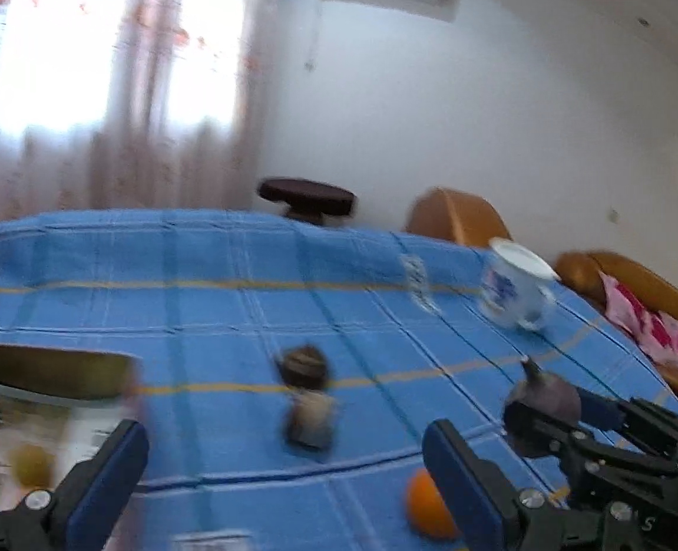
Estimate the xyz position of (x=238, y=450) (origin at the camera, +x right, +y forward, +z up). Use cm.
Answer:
(-5.9, 19.2, -10.5)

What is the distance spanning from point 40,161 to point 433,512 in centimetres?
129.6

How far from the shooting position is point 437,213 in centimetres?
162.9

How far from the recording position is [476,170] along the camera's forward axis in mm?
2395

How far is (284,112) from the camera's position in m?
2.416

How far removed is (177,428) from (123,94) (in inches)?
52.74

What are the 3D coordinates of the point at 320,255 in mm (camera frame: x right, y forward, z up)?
(-22, 435, 24)

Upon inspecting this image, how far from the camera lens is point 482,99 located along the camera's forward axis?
7.270 ft

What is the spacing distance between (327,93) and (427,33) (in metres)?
0.877

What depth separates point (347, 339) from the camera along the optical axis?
33.9 centimetres

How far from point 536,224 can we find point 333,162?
1585mm

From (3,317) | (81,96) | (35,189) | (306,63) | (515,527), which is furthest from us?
(306,63)

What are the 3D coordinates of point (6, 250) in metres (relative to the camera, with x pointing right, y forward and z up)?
(-0.376, 0.284, 0.046)

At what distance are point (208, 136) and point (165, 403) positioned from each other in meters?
1.995

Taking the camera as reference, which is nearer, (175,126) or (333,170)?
(175,126)

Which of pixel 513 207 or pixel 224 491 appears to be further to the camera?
pixel 513 207

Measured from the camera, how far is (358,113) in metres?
2.375

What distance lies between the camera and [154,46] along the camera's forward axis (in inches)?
44.37

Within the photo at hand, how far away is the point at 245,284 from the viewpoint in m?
0.383

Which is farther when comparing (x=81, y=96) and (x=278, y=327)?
(x=81, y=96)

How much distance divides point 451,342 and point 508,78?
257.8 centimetres

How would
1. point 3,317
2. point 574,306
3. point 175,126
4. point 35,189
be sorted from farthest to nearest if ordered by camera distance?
point 175,126
point 35,189
point 574,306
point 3,317

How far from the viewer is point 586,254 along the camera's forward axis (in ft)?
7.606
